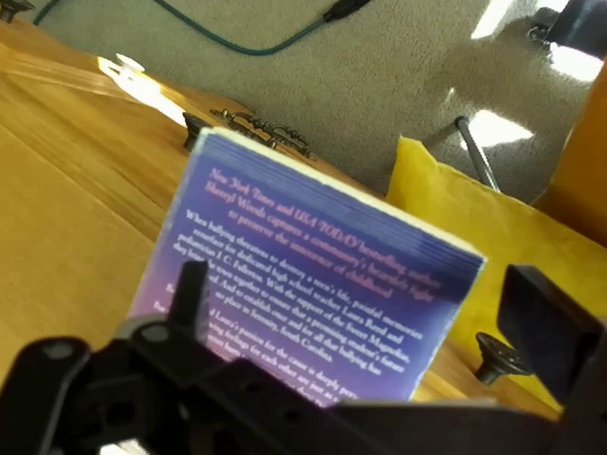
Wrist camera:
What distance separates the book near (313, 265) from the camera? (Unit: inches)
It's about 7.2 inches away.

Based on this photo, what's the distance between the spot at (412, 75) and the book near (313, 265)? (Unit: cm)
Looks like 80.8 centimetres.

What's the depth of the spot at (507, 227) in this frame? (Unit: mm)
It's roughly 462 millimetres from the lens.

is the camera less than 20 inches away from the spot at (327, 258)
Yes.

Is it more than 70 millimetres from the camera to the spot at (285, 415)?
Yes.

